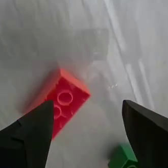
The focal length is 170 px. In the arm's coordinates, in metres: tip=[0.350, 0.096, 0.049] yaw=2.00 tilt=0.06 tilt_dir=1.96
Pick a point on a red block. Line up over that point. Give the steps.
Red block: pixel (61, 100)
Spot straight below the gripper: (83, 89)
Offset right in the image ≈ -0.018 m
Offset up in the image ≈ -0.009 m
Image right, in the arm's axes = (cos(yaw), sin(yaw)) = (cos(2.00), sin(2.00)) = (-0.416, 0.909)
Image up, in the arm's axes = (-sin(yaw), cos(yaw)) = (-0.909, -0.416)
Move = offset right · image right + offset up · image up = -0.018 · (-0.416, 0.909) + (-0.009) · (-0.909, -0.416) = (0.016, -0.013) m
Goal = tip + move = (0.350, 0.096) + (0.016, -0.013) = (0.366, 0.083) m
Length of the move = √(0.016² + (-0.013)²) = 0.021 m
Lined up already (within 0.02 m)? 0.021 ≥ 0.02, so no
